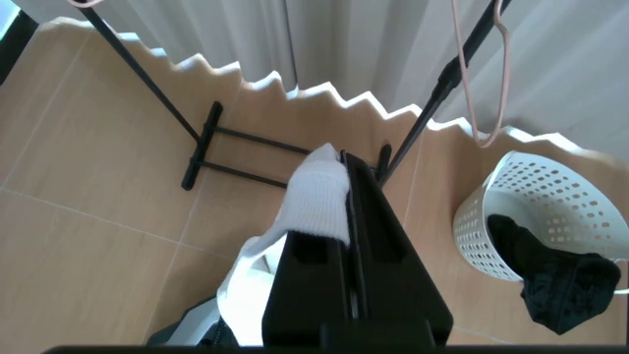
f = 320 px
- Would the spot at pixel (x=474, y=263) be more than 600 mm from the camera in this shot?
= Yes
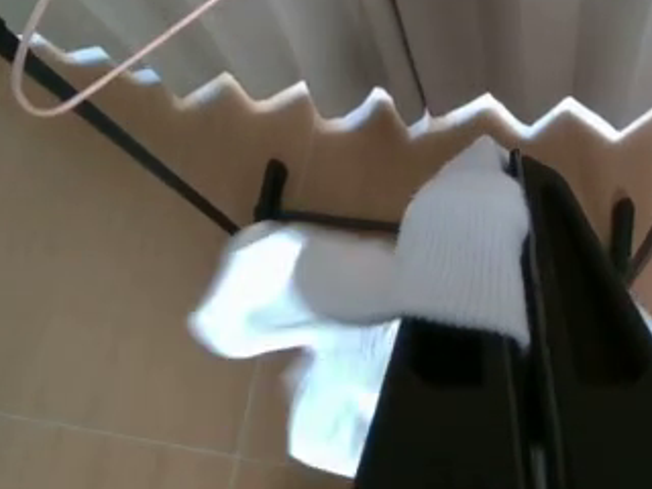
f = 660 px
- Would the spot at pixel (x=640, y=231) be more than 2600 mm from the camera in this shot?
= No
